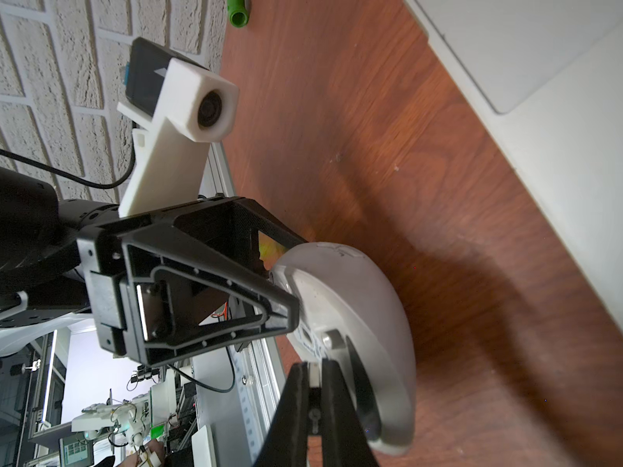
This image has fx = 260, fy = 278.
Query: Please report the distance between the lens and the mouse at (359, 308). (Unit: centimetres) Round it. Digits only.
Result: 9
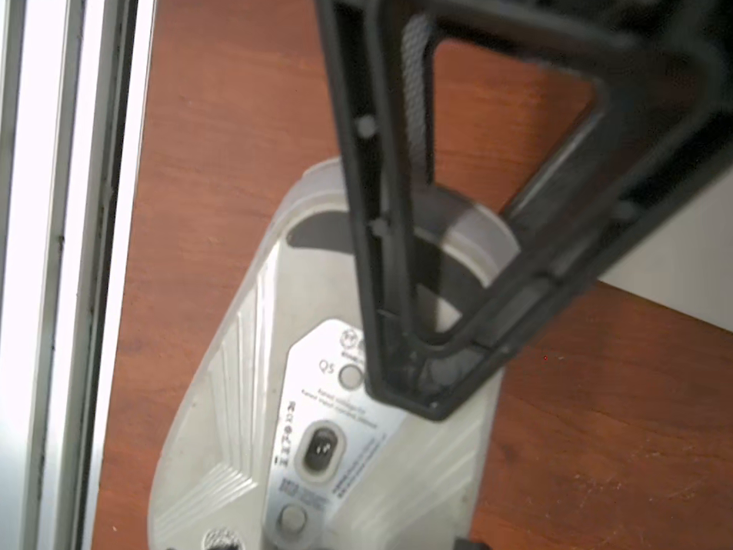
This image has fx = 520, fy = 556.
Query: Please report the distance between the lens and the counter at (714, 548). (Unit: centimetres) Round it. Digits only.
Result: 26
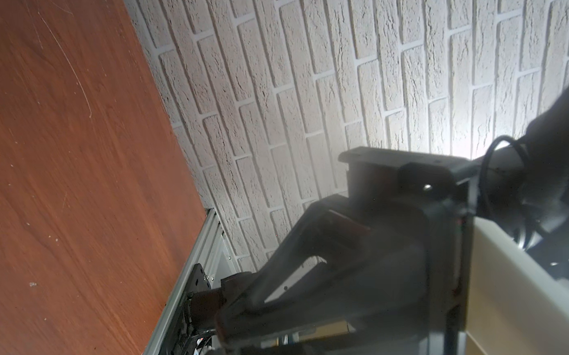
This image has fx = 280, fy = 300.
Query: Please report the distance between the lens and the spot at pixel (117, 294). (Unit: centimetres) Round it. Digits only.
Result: 32
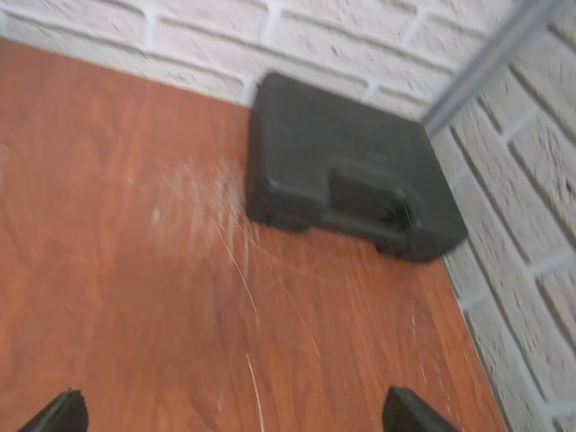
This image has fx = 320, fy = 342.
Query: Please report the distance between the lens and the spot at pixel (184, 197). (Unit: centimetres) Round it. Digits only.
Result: 32
